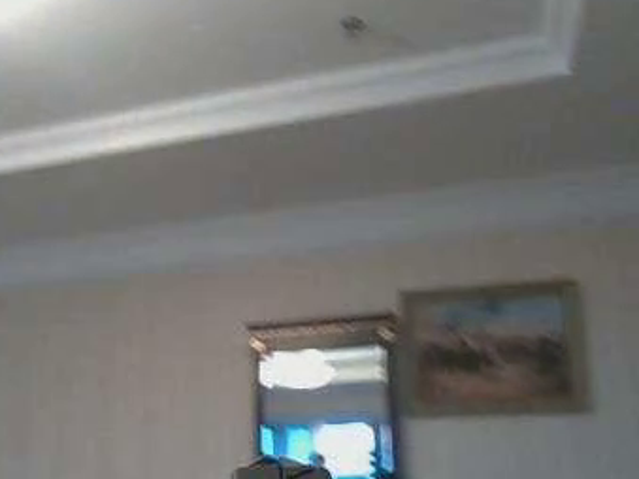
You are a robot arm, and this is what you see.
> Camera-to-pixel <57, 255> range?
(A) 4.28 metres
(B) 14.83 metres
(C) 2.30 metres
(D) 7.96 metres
A
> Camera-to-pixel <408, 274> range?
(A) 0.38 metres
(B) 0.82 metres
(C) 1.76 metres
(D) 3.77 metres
D
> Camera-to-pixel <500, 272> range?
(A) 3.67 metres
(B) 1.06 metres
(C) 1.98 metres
A
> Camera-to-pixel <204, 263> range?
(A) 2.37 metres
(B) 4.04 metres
B
